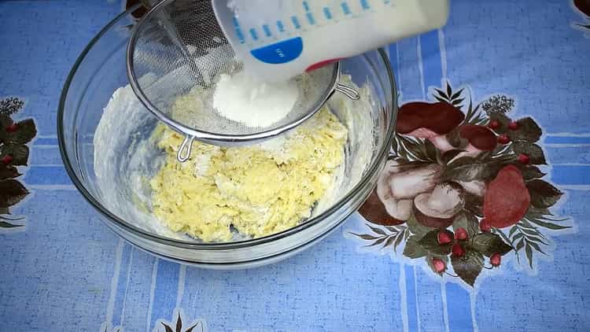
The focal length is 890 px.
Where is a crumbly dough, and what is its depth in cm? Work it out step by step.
Position in the image: (248, 180)
Edges: (153, 205), (344, 156)
Size in pixels = sqrt((344 - 153)**2 + (205 - 156)**2) = 197 px
Actual size ~ 15.4 cm
Depth = focal length * actual size / size in pixels = 890 * 15.4 / 197 = 69.6 cm
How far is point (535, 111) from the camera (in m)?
0.752
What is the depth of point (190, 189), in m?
0.697
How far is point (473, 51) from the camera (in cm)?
78.8
